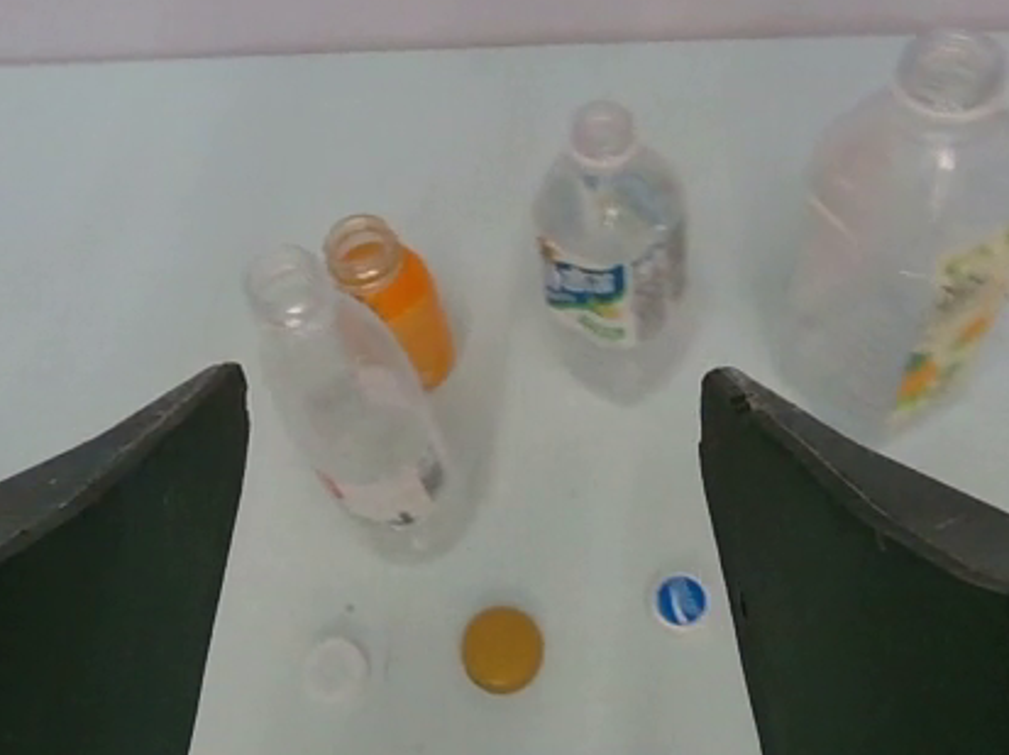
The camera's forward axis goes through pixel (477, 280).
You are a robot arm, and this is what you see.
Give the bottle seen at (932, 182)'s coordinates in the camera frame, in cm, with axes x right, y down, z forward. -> 18.1, -3.9, 37.8
